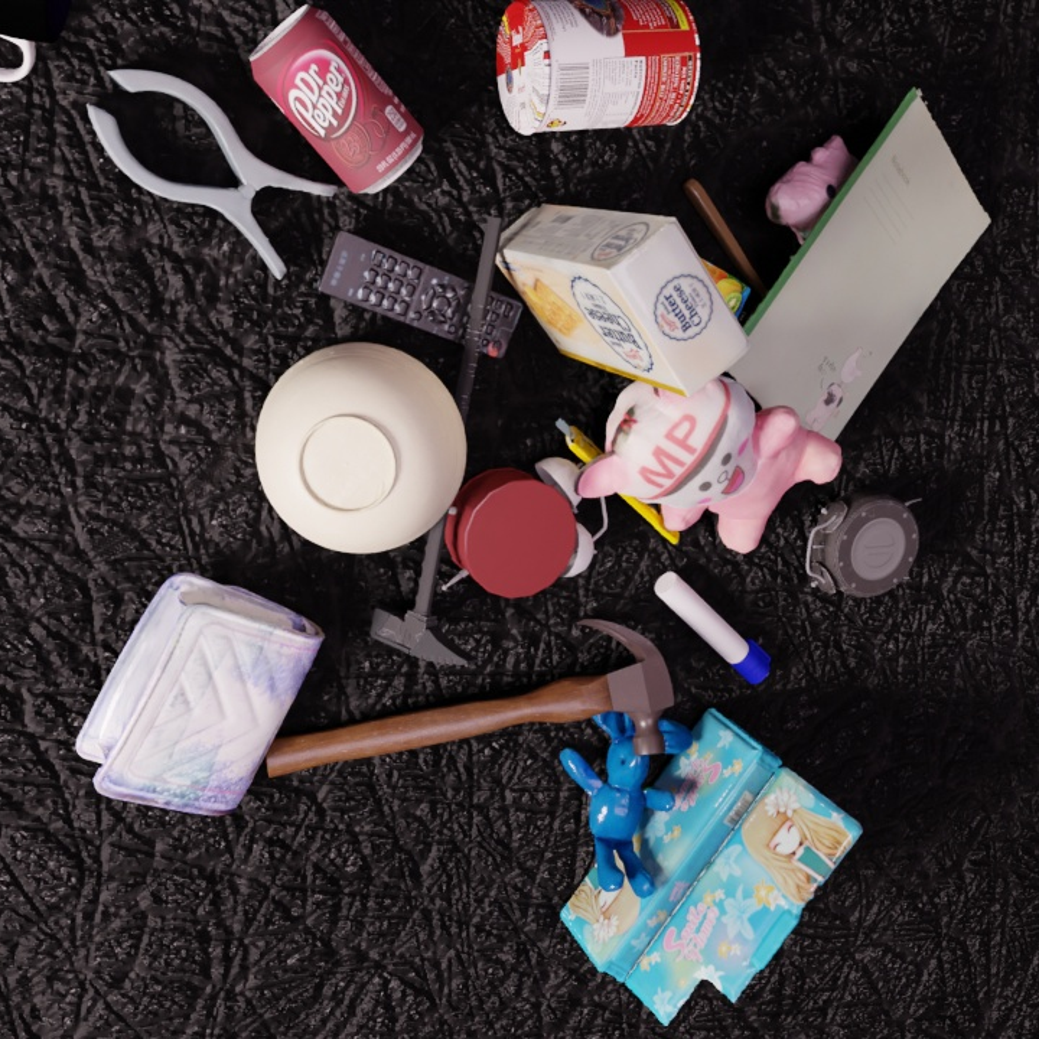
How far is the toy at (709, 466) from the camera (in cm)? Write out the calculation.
Opposite edges: (617, 395), (835, 476)
Actual size ≈ 17.7 cm
Size in the image = √((835 - 617)² + (476 - 395)²) = 233 px
Focal length ≈ 1320 px
Distance from the camera = focal length · actual size / size in the image = 1320 · 17.7 / 233 = 100.3 cm
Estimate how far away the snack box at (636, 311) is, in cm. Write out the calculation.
Opposite edges: (559, 204), (690, 394)
Actual size ≈ 15.6 cm
Size in the image = √((690 - 559)² + (394 - 204)²) = 231 px
Distance from the camera = focal length · actual size / size in the image = 1320 · 15.6 / 231 = 89.1 cm
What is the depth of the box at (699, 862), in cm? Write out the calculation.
Opposite edges: (787, 768), (627, 988)
Actual size ≈ 22.3 cm
Size in the image = √((787 - 627)² + (988 - 768)²) = 272 px
Distance from the camera = focal length · actual size / size in the image = 1320 · 22.3 / 272 = 108.2 cm
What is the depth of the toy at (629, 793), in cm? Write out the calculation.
Opposite edges: (613, 711), (613, 894)
Actual size ≈ 15.2 cm
Size in the image = 894 - 711 = 183 px
Distance from the camera = focal length · actual size / size in the image = 1320 · 15.2 / 183 = 109.6 cm
